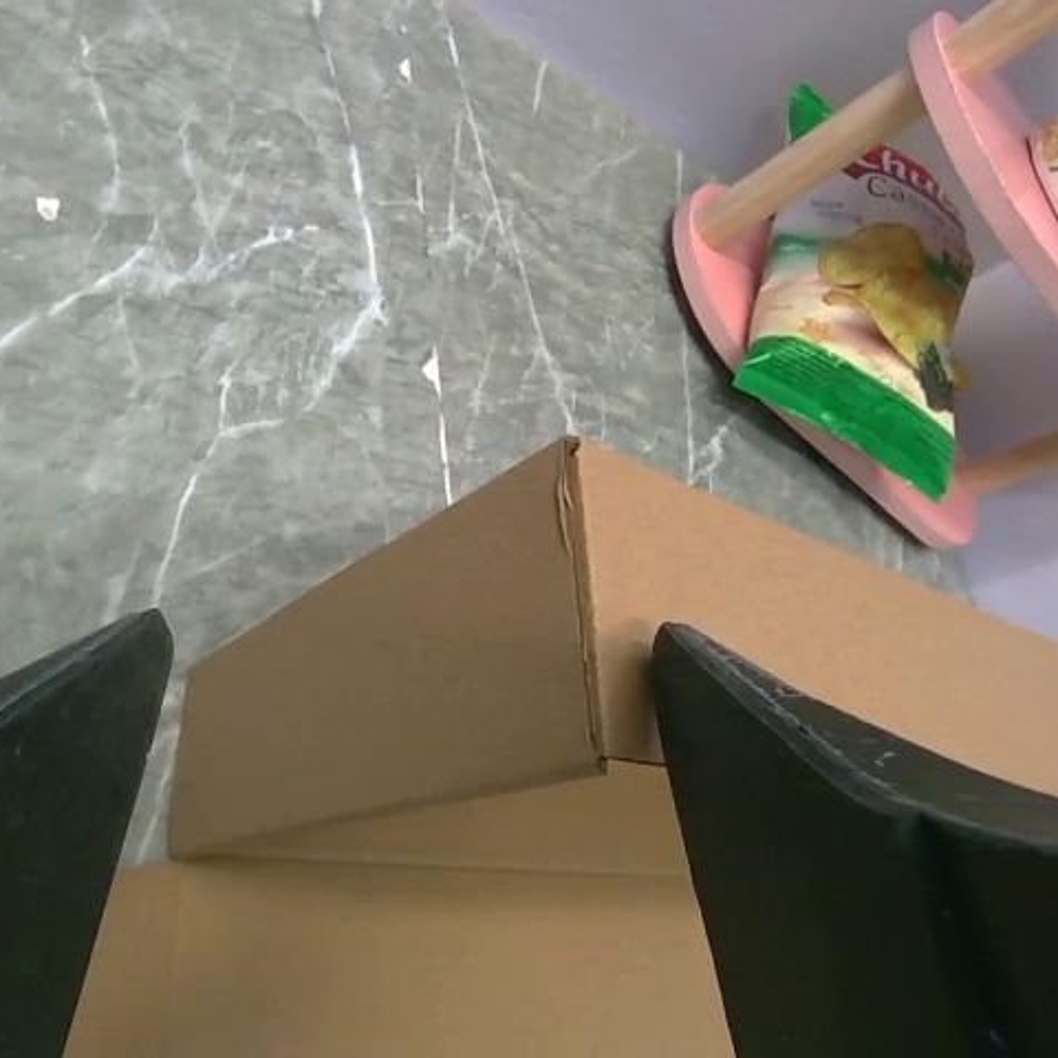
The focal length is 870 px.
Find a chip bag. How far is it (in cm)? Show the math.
Location: (867, 276)
Edges: (760, 286), (951, 332)
Apparent size = √((951 - 760)² + (332 - 286)²) = 196 px
True size ≈ 12.5 cm
Depth = focal length × true size / apparent size = 870 × 12.5 / 196 = 55.5 cm
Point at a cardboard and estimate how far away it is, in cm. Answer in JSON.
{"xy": [422, 787], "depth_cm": 17.1}
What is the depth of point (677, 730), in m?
0.132
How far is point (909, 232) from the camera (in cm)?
57.0
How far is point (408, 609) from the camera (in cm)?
18.9
